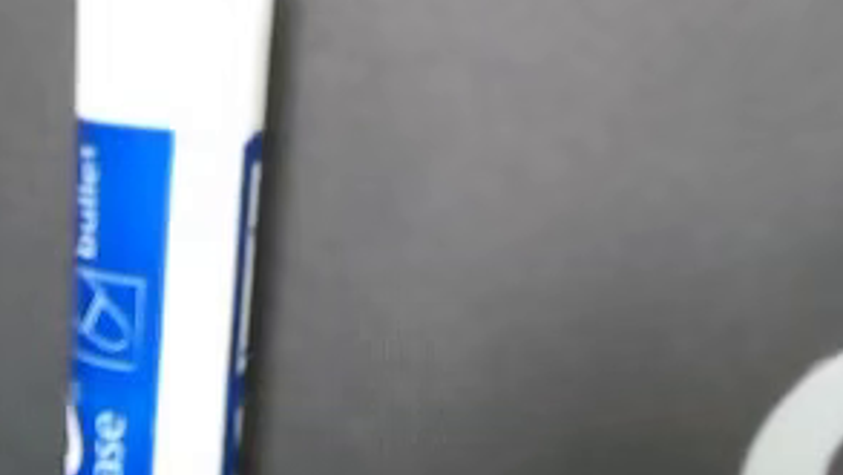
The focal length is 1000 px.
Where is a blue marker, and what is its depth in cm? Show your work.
Pixel: (171, 4)
Endpoints: (68, 419), (240, 424)
Span in the image = sqrt((240 - 68)^2 + (424 - 419)^2) = 172 px
Real span ≈ 1.6 cm
Distance = focal length * real span / span in the image = 1000 * 1.6 / 172 = 9.3 cm
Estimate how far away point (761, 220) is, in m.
0.094
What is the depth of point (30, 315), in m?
0.113
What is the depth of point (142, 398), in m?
0.093
